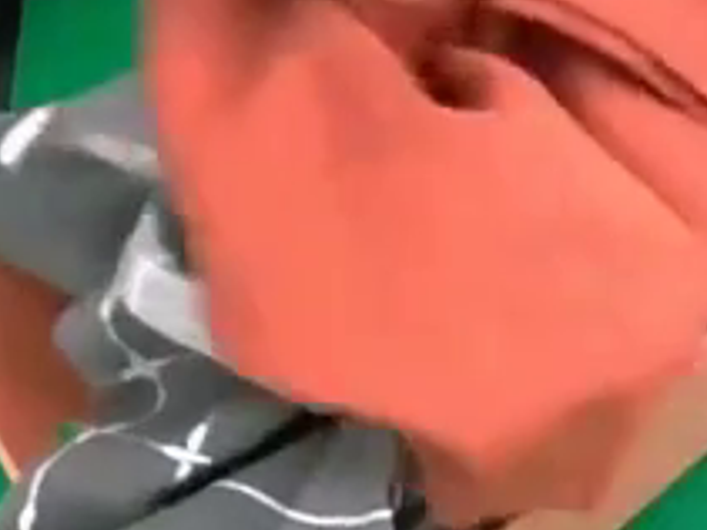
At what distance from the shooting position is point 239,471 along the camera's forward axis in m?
0.245

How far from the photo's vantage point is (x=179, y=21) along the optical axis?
0.696 feet

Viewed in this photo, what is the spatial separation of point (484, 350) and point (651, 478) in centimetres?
14.3

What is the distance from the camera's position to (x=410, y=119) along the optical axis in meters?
0.201

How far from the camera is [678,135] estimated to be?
207 mm

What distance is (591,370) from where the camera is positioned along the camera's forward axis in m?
0.188

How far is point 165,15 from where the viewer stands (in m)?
0.214

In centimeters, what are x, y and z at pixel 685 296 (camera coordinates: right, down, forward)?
(5.9, 0.5, 19.0)

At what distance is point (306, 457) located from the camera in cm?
24.2

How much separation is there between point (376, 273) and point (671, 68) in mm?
70

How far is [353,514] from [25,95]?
35.8 centimetres

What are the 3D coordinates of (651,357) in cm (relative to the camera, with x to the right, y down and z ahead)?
(5.2, 1.6, 18.7)

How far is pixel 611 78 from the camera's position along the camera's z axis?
0.693ft

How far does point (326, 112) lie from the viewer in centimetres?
20.3

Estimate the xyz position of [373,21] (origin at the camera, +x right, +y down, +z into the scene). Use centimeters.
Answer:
(0.5, -4.4, 21.2)
